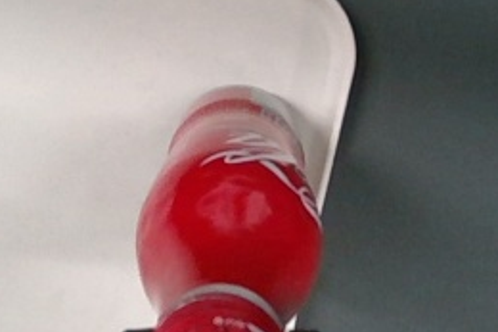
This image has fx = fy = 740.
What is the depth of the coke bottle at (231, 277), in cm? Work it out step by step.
Physical size ≈ 4.3 cm
Edges: (142, 277), (315, 277)
Size in pixels = 315 - 142 = 173 px
Depth = focal length * physical size / size in pixels = 740 * 4.3 / 173 = 18.4 cm
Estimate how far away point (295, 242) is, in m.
0.181
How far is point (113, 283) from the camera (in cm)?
32.2
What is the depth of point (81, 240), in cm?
32.1
